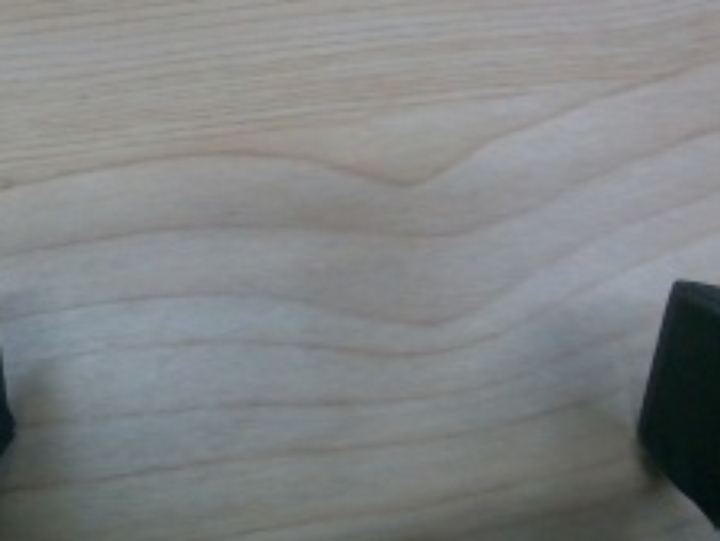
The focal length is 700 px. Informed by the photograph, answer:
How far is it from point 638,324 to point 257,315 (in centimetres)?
5.8

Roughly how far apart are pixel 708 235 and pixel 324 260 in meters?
0.063

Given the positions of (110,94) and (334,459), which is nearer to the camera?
(334,459)

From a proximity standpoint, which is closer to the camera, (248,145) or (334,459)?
(334,459)

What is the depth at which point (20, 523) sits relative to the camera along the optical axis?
86 mm

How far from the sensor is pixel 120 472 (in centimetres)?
9.1

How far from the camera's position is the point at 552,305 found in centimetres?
11.2

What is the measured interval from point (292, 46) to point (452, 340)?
0.204ft

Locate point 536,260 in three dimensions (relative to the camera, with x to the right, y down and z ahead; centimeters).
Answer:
(2.7, -0.1, 11.5)

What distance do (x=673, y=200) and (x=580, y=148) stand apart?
1.7 cm

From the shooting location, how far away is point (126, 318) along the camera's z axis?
0.101m

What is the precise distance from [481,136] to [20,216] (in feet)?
0.259

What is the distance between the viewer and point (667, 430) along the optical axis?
9.0 cm

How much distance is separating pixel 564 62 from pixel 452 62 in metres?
0.021

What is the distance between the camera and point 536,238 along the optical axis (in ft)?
0.384

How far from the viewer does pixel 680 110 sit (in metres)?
0.133

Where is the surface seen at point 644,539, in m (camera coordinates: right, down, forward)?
(0.037, 0.036, 0.098)

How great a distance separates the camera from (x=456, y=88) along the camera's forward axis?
0.129 metres

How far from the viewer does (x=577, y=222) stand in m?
0.119

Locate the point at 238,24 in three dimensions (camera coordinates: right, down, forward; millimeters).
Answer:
(-23, -46, 130)

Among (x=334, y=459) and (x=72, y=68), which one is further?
(x=72, y=68)
